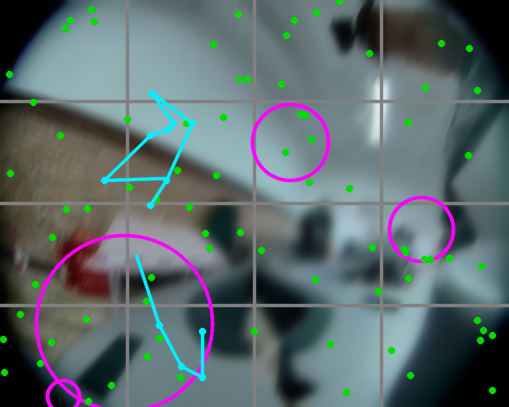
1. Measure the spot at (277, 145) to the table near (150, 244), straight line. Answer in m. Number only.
2.06
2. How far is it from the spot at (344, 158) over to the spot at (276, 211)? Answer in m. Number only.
2.31
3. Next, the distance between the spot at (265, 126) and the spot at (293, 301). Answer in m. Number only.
1.92
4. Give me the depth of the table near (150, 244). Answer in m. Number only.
0.60
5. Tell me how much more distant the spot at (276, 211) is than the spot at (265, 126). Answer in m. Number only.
0.94
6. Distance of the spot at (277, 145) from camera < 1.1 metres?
no
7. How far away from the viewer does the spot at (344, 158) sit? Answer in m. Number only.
2.57
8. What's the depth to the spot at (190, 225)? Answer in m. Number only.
1.23
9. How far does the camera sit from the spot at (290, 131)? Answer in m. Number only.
2.07
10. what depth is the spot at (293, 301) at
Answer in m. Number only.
0.06
